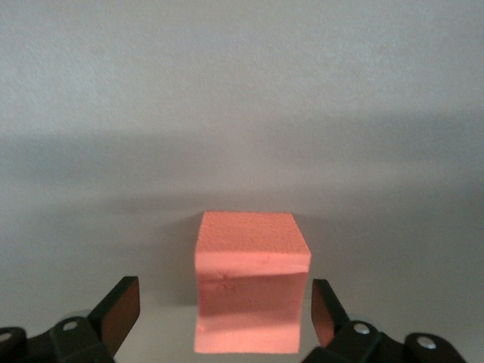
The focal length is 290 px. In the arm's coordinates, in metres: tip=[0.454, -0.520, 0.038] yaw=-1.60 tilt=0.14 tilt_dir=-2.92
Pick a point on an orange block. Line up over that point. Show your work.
Orange block: at (252, 256)
Spot straight below the gripper: (225, 295)
Offset right in the picture: about 0.014 m
Offset up in the picture: about 0.030 m
Picture right, in the arm's axes = (cos(yaw), sin(yaw)) = (cos(-1.60), sin(-1.60)) = (-0.029, -1.000)
Picture up, in the arm's axes = (-sin(yaw), cos(yaw)) = (1.000, -0.029)
Move = offset right * picture right + offset up * picture up = 0.014 * (-0.029, -1.000) + 0.030 * (1.000, -0.029) = (0.030, -0.015) m
Target = tip + move = (0.454, -0.520) + (0.030, -0.015) = (0.484, -0.535) m
Length of the move = sqrt(0.030^2 + (-0.015)^2) = 0.034 m
Lined up before the move (within 0.02 m)? 0.034 >= 0.02, so no
